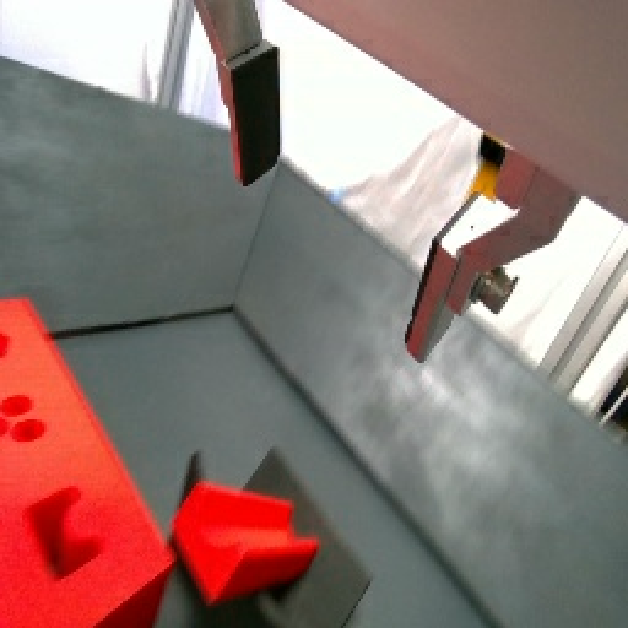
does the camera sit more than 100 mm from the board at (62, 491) yes
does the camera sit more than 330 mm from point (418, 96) yes
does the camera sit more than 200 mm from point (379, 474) yes
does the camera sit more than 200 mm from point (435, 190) yes
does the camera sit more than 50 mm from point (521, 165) yes
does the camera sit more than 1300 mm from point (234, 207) no
